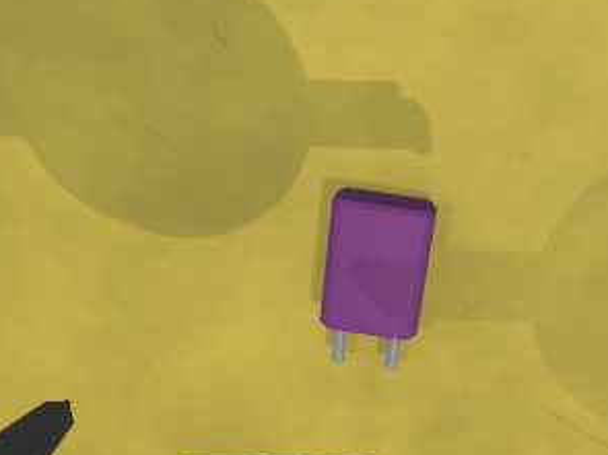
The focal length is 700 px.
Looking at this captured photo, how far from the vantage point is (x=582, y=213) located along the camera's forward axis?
0.736ft

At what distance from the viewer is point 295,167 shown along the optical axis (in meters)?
0.239

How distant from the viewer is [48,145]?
254 millimetres

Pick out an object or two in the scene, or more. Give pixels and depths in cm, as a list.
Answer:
- charger (376, 266): 22.7 cm

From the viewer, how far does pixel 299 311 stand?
25.7 centimetres

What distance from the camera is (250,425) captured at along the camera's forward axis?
0.278 m

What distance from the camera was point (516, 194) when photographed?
0.227 metres

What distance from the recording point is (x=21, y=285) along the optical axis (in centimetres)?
27.5

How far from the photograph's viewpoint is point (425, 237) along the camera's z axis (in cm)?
22.1
